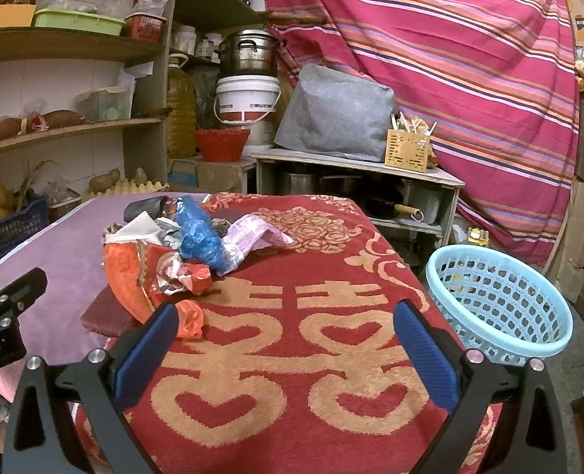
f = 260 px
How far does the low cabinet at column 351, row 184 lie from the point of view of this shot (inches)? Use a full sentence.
Along the camera's viewing axis, the low cabinet at column 351, row 184 is 45.8 inches out.
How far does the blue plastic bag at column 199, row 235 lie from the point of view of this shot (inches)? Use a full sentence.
Along the camera's viewing axis, the blue plastic bag at column 199, row 235 is 10.7 inches out.
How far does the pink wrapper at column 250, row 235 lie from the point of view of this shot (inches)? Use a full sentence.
Along the camera's viewing axis, the pink wrapper at column 250, row 235 is 13.0 inches out.
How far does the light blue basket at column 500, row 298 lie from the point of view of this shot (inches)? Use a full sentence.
Along the camera's viewing axis, the light blue basket at column 500, row 298 is 13.8 inches out.
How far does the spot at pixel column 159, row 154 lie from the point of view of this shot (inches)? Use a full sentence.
Along the camera's viewing axis, the spot at pixel column 159, row 154 is 35.1 inches out.
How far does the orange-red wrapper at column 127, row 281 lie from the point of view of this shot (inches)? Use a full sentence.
Along the camera's viewing axis, the orange-red wrapper at column 127, row 281 is 8.5 inches out.
